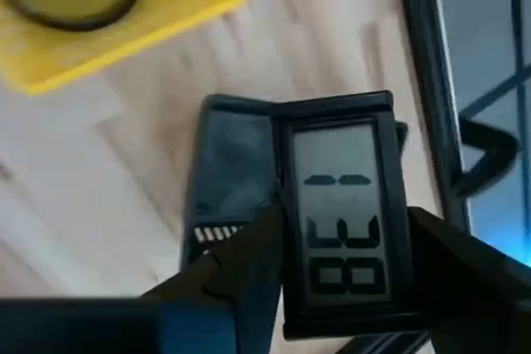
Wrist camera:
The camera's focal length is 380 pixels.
I need to move sideways to line up with the grey number display near 337,198, and the move is 0.3cm to the left.
Seen from the camera, the black frame rail near 432,73 lies at a depth of 34.7cm.
In the pointing direction, the distance still to close between the jaws and the black tray near 227,167 is 11.7cm.
In image space, the end effector points at the grey number display near 337,198 after moving up.
Relative to my fingers, the black frame rail near 432,73 is on my right.
The arm's lateral step to align the jaws with the black tray near 227,167 is 6.0cm to the left.
